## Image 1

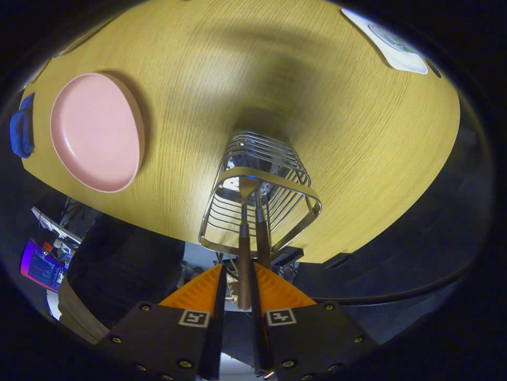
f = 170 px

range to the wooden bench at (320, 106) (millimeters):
157
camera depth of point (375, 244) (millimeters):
340
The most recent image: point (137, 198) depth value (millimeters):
262
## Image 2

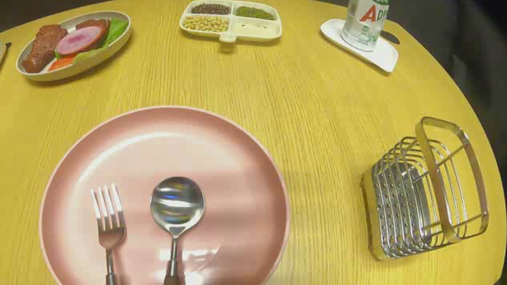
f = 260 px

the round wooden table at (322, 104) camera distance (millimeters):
306
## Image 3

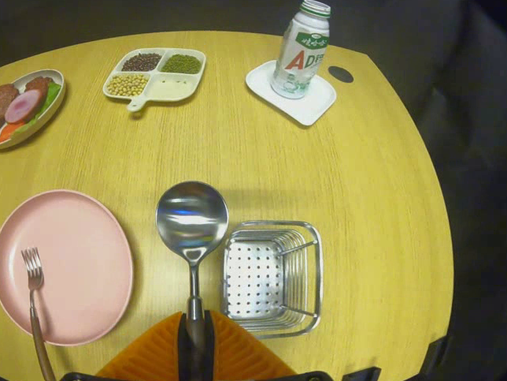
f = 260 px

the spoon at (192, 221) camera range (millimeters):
142
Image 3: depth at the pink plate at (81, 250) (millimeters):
238
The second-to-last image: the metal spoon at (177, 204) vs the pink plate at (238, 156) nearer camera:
metal spoon
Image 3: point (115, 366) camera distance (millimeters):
66
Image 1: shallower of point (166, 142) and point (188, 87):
point (188, 87)
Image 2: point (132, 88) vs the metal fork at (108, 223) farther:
point (132, 88)
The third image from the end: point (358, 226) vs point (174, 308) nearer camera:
point (174, 308)
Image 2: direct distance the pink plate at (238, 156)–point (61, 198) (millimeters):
165
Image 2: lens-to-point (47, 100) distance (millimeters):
269
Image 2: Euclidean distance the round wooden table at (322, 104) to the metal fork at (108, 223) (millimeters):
270
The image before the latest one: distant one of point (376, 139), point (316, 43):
point (316, 43)
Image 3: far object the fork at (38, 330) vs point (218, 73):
point (218, 73)
